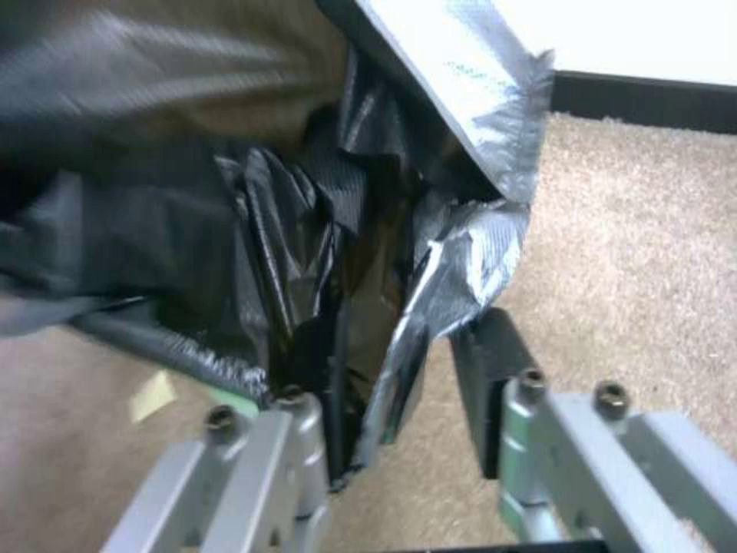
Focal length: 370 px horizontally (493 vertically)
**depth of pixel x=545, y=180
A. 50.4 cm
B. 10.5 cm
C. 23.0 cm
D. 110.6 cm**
A. 50.4 cm

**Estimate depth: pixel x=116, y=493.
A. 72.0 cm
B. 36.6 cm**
B. 36.6 cm

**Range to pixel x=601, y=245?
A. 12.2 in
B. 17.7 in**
B. 17.7 in

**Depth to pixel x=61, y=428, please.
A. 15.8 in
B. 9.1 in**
A. 15.8 in

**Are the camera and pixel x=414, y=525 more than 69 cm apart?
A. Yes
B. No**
B. No

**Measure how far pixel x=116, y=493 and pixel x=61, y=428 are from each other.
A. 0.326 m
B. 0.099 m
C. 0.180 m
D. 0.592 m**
B. 0.099 m

